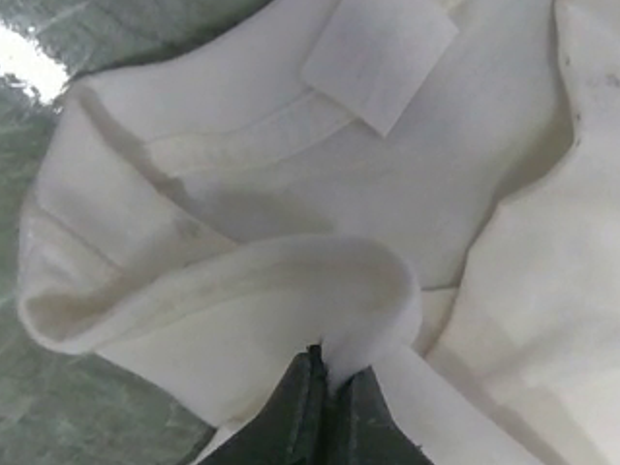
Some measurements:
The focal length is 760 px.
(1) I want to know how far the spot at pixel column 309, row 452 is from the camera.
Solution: 9.6 cm
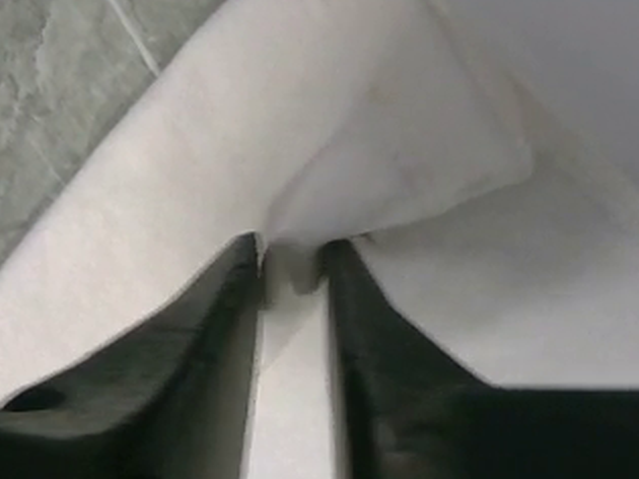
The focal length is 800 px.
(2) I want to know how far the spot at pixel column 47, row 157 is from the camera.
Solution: 16.8 cm
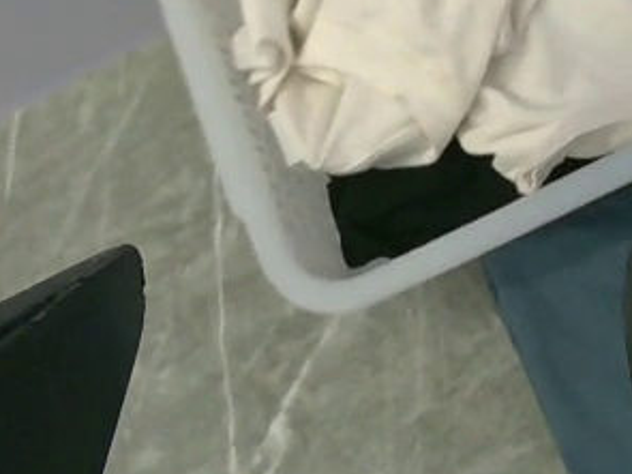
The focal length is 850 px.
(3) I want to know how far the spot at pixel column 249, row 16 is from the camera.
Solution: 39.8 cm
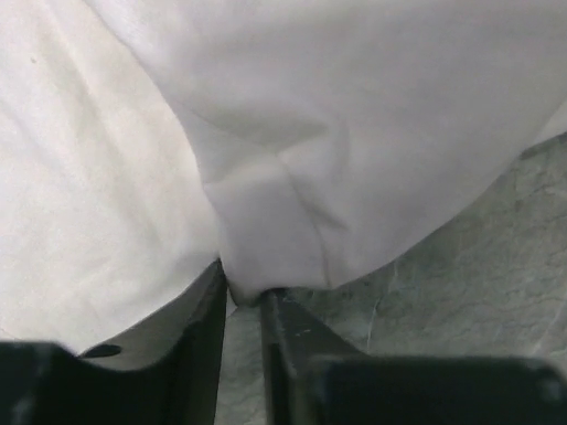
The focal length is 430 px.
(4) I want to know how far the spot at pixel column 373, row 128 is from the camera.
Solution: 13.2 cm
